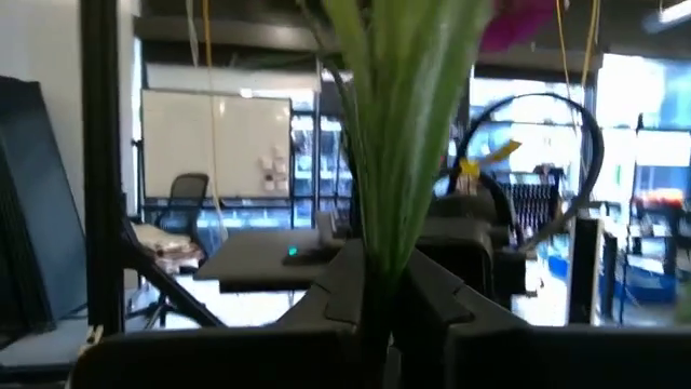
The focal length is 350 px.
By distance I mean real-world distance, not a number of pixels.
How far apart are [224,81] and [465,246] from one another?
3.028m

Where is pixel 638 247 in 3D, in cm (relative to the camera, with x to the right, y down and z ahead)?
(276.2, 51.2, 333.9)

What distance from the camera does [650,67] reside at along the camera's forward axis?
11.109ft

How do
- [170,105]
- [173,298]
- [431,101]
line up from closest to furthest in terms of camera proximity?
[431,101] < [173,298] < [170,105]

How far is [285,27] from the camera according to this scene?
2.916 metres

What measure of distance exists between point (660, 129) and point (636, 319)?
1.962 meters

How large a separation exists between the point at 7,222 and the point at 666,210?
5.240 meters

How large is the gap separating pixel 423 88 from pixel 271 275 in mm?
845

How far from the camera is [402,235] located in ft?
0.302

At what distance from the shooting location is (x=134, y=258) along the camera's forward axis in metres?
0.491

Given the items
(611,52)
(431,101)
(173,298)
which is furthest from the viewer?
(611,52)

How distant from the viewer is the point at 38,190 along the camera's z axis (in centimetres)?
234.5

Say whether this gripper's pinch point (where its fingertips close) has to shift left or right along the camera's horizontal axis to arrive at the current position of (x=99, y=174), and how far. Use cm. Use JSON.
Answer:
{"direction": "left", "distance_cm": 35.3}

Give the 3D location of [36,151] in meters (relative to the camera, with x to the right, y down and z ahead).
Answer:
(-2.165, -0.294, 2.370)

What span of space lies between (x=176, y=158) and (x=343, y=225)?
7.460 feet

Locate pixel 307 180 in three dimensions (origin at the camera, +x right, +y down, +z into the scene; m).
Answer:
(-0.392, -0.121, 3.062)

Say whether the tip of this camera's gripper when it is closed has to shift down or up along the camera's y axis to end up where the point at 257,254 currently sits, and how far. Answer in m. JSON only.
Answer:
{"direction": "down", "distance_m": 0.159}

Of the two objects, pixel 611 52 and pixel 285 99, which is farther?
pixel 611 52

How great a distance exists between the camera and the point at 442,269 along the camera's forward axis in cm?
8.2

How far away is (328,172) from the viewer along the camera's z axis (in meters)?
3.103

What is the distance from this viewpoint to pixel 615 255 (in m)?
2.824

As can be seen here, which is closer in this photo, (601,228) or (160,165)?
(601,228)

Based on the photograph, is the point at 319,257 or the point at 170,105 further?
the point at 170,105

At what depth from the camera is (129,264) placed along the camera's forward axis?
49.3 centimetres

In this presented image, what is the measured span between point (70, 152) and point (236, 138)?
121.9 cm

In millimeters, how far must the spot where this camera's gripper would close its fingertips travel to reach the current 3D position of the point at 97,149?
509

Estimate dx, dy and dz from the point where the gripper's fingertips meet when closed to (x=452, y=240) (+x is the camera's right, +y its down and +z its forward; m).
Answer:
(0.034, 0.001, 0.044)
